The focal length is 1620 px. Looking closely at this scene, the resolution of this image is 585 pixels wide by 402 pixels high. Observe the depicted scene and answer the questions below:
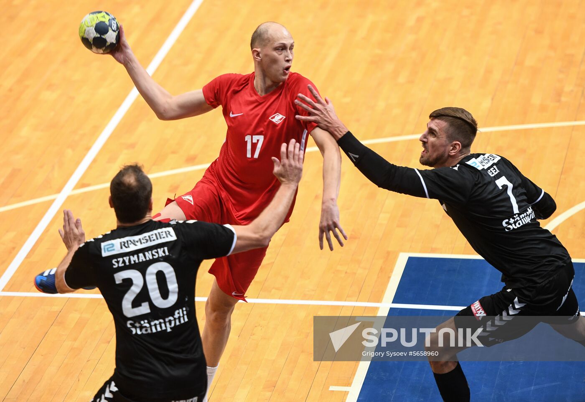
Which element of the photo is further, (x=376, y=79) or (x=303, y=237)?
(x=376, y=79)

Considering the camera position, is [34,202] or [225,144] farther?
[34,202]

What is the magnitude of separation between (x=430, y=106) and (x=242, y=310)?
656 centimetres

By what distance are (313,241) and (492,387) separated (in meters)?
4.65

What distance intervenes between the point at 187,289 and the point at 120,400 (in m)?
0.78

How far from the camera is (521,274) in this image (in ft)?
38.3

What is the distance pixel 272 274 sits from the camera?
17.2 metres

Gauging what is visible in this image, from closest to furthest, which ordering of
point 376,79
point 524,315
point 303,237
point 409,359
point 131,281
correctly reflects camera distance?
point 131,281 → point 524,315 → point 409,359 → point 303,237 → point 376,79

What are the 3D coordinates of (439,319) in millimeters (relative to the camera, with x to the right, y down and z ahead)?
(1419, 1141, 15570)

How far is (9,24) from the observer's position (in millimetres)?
26672

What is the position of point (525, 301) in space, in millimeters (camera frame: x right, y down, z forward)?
(1666, 717, 11578)

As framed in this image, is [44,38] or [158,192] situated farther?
[44,38]

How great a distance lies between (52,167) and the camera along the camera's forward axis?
2094 centimetres

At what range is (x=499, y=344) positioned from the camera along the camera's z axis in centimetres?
1483

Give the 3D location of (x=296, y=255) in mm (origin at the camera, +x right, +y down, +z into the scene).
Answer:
(48, 598, 17719)

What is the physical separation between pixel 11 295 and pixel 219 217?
463 centimetres

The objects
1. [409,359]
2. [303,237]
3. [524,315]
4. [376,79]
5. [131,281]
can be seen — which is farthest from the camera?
[376,79]

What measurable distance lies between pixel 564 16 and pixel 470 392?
13142mm

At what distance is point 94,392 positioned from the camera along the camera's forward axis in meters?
14.3

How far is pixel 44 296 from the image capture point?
1709cm

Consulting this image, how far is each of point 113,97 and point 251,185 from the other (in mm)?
10956

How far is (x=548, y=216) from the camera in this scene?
12609mm

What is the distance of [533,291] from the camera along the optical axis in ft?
37.9
